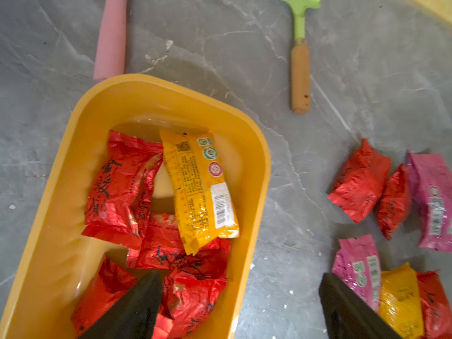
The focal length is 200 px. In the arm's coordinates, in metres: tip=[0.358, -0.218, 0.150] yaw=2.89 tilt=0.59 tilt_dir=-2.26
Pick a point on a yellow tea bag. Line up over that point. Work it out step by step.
Yellow tea bag: at (207, 220)
Spot straight below the gripper: (209, 236)
Gap right in the image ≈ -0.003 m
Gap up in the image ≈ 0.015 m
Image right, in the arm's axes = (cos(yaw), sin(yaw)) = (cos(2.89), sin(2.89)) = (-0.969, 0.249)
Image up, in the arm's axes = (-sin(yaw), cos(yaw)) = (-0.249, -0.969)
Move = gap right × image right + gap up × image up = -0.003 × (-0.969, 0.249) + 0.015 × (-0.249, -0.969) = (-0.001, -0.015) m
Goal = tip + move = (0.358, -0.218) + (-0.001, -0.015) = (0.357, -0.233) m
Length of the move = √((-0.001)² + (-0.015)²) = 0.015 m
Lined up to begin with (within 0.02 m)? 0.015 < 0.02, so yes
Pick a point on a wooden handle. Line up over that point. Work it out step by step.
Wooden handle: at (299, 54)
Spot straight below the gripper: (209, 236)
Gap right in the image ≈ 0.118 m
Gap up in the image ≈ 0.200 m
Image right, in the arm's axes = (cos(yaw), sin(yaw)) = (cos(2.89), sin(2.89)) = (-0.969, 0.249)
Image up, in the arm's axes = (-sin(yaw), cos(yaw)) = (-0.249, -0.969)
Move = gap right × image right + gap up × image up = 0.118 × (-0.969, 0.249) + 0.200 × (-0.249, -0.969) = (-0.164, -0.164) m
Goal = tip + move = (0.358, -0.218) + (-0.164, -0.164) = (0.194, -0.382) m
Length of the move = √((-0.164)² + (-0.164)²) = 0.232 m
Lined up to begin with (within 0.02 m)? 0.232 ≥ 0.02, so no
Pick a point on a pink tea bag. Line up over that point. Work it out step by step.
Pink tea bag: at (433, 185)
Spot straight below the gripper: (209, 236)
Gap right in the image ≈ 0.324 m
Gap up in the image ≈ 0.042 m
Image right, in the arm's axes = (cos(yaw), sin(yaw)) = (cos(2.89), sin(2.89)) = (-0.969, 0.249)
Image up, in the arm's axes = (-sin(yaw), cos(yaw)) = (-0.249, -0.969)
Move = gap right × image right + gap up × image up = 0.324 × (-0.969, 0.249) + 0.042 × (-0.249, -0.969) = (-0.324, 0.040) m
Goal = tip + move = (0.358, -0.218) + (-0.324, 0.040) = (0.034, -0.178) m
Length of the move = √((-0.324)² + 0.040²) = 0.326 m
Lined up to begin with (within 0.02 m)? 0.326 ≥ 0.02, so no
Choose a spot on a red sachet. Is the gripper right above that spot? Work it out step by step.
Red sachet: at (360, 180)
Spot straight below the gripper: (209, 236)
Gap right in the image ≈ 0.196 m
Gap up in the image ≈ 0.049 m
Image right, in the arm's axes = (cos(yaw), sin(yaw)) = (cos(2.89), sin(2.89)) = (-0.969, 0.249)
Image up, in the arm's axes = (-sin(yaw), cos(yaw)) = (-0.249, -0.969)
Move = gap right × image right + gap up × image up = 0.196 × (-0.969, 0.249) + 0.049 × (-0.249, -0.969) = (-0.202, 0.001) m
Goal = tip + move = (0.358, -0.218) + (-0.202, 0.001) = (0.156, -0.217) m
Length of the move = √((-0.202)² + 0.001²) = 0.202 m
Lined up (within 0.02 m)? 0.202 ≥ 0.02, so no
